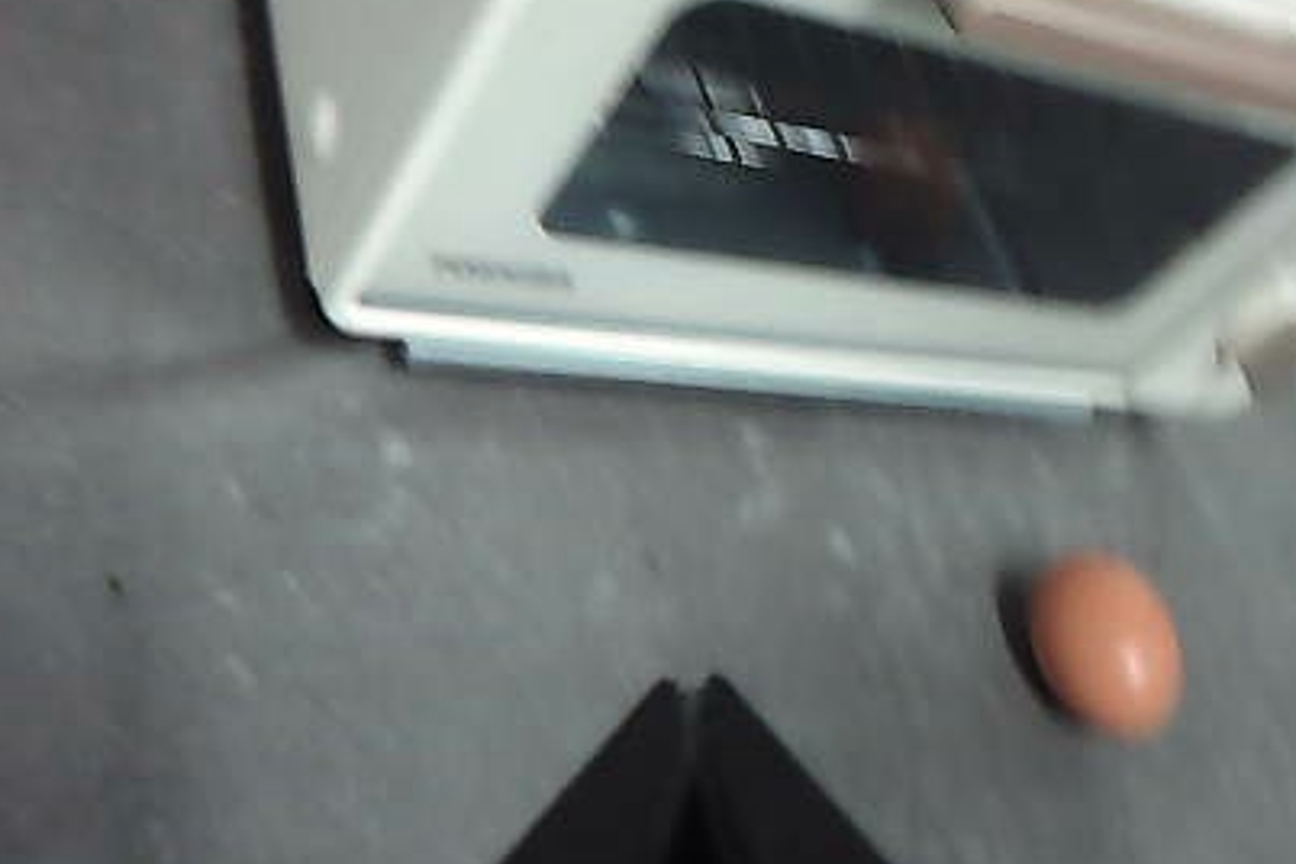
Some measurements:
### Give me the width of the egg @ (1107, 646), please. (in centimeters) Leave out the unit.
4.7

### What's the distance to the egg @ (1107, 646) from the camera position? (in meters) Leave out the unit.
0.458

